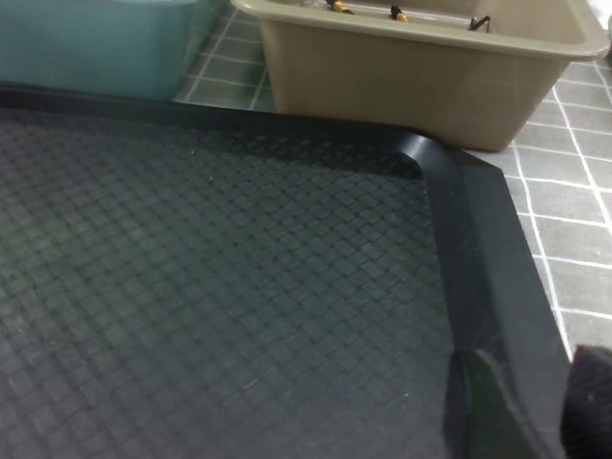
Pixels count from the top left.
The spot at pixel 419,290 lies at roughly 0.30 m from the camera.
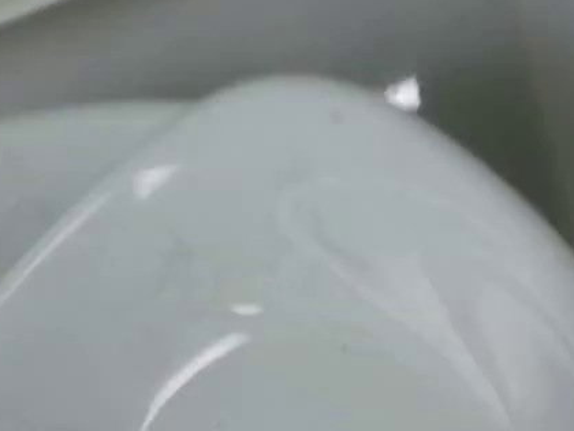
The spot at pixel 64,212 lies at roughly 0.22 m from the camera.
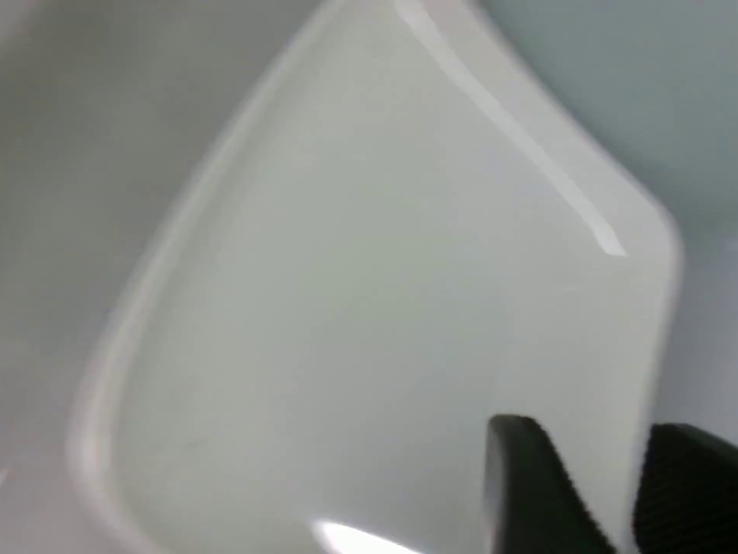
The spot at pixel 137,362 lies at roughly 0.22 m from the camera.
